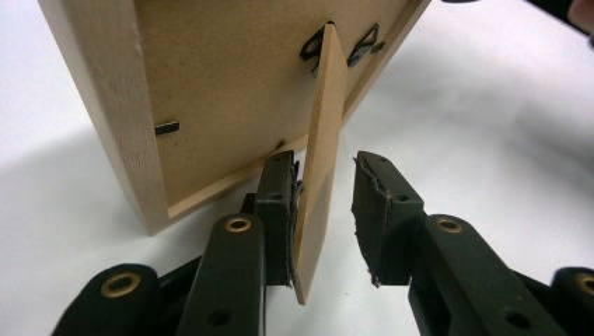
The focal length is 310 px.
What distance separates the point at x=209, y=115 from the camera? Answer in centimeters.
9.9 cm

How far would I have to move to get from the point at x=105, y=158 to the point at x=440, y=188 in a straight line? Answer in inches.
7.1 in

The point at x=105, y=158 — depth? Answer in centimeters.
13.9 cm

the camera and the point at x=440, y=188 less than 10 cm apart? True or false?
False

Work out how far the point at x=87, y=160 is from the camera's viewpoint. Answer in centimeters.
13.6 cm

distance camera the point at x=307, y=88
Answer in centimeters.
12.1 cm

